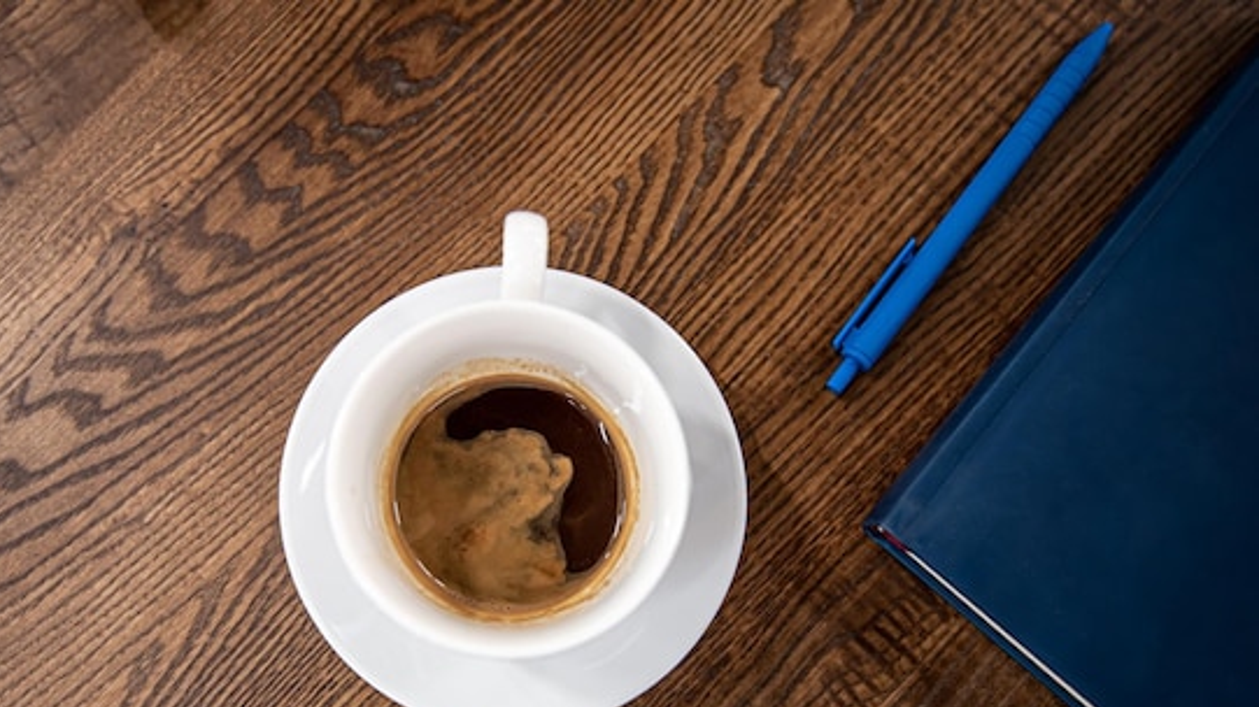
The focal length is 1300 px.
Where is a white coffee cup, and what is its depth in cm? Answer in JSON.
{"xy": [464, 361], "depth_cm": 38.0}
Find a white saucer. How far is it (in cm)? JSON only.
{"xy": [557, 673], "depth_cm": 38.9}
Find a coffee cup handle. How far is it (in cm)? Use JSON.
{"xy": [524, 256], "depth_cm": 34.5}
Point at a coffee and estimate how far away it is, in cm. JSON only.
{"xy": [510, 496], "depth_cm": 39.9}
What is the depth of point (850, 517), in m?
0.41
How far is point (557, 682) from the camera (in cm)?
38.9
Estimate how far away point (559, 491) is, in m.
0.40
